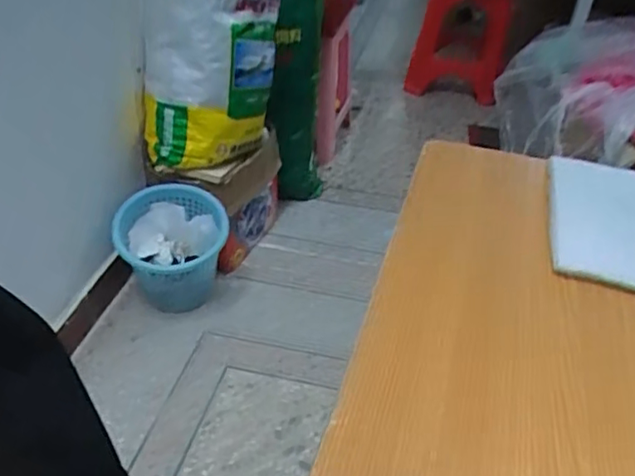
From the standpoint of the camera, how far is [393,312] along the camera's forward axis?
2.044ft

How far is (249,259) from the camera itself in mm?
1972

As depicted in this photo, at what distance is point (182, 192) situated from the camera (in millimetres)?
1625

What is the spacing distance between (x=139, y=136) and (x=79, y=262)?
373 mm

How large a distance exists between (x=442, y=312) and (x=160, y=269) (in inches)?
38.63

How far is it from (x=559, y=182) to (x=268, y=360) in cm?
106.7

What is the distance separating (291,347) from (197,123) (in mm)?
635

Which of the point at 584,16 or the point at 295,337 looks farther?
the point at 584,16

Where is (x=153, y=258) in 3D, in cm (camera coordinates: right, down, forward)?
(-41.4, 5.1, 151.5)

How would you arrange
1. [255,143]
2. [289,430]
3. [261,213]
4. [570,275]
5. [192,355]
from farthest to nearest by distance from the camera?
1. [261,213]
2. [255,143]
3. [192,355]
4. [289,430]
5. [570,275]

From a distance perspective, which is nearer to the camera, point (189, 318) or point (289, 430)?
point (289, 430)

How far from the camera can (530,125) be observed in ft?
7.51

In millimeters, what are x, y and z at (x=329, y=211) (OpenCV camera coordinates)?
(50, -106, 2430)

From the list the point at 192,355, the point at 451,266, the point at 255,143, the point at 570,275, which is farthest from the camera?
the point at 255,143

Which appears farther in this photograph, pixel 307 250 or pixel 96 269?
pixel 307 250

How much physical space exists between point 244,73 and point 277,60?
0.397ft

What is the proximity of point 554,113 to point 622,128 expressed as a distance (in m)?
0.30

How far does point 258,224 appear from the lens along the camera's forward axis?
199.2 centimetres

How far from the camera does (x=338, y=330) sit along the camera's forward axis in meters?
1.69

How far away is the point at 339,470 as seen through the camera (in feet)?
1.12

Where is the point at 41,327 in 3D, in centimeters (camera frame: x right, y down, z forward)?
(-16.9, 5.5, 36.7)

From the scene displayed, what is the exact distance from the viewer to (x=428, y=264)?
0.60 m

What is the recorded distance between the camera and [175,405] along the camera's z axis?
1.43 meters
